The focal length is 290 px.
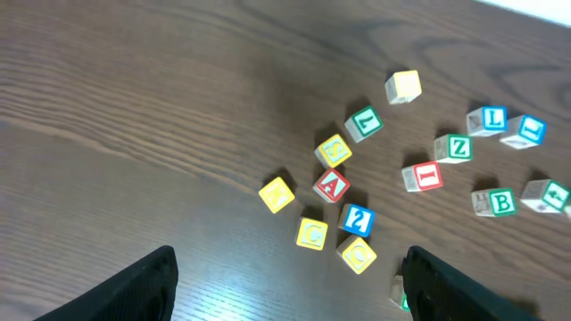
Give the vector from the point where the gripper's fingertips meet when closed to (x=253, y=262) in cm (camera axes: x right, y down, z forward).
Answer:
(-3.9, 8.6, 24.7)

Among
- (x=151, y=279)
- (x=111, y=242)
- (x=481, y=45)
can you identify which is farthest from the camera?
(x=481, y=45)

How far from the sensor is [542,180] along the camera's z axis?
0.35m

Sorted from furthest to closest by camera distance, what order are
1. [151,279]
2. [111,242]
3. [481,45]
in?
[481,45]
[111,242]
[151,279]

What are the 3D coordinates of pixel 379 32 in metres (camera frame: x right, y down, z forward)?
(0.126, -0.176, 0.394)

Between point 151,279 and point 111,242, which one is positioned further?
point 111,242

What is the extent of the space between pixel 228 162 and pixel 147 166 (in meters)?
0.10

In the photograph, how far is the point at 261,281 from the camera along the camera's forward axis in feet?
1.11

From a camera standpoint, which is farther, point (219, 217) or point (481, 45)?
point (481, 45)

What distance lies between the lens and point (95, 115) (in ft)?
1.17

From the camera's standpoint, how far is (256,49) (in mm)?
381

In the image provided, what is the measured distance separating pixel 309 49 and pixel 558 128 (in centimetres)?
35.3

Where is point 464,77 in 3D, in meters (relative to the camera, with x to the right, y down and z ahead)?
(0.241, -0.114, 0.391)

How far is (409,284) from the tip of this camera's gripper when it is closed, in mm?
39

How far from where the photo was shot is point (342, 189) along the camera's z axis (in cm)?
33.0

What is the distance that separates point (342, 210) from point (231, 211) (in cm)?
13.4

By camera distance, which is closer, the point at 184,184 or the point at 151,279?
the point at 151,279

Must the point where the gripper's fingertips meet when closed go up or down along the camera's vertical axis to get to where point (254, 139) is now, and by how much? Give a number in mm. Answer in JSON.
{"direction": "up", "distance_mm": 60}

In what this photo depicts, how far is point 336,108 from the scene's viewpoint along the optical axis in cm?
37.5

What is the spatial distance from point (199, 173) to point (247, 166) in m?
0.06

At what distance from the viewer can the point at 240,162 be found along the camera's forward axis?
358 millimetres

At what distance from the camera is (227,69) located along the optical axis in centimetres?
37.5

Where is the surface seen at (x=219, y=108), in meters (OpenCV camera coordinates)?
(-0.085, -0.066, 0.367)

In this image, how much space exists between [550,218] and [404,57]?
28.1 cm

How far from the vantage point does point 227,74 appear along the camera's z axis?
374 millimetres

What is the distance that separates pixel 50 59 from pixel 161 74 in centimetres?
14.1

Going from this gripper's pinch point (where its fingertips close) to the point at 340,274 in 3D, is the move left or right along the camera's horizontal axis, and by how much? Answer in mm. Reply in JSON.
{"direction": "right", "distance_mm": 64}
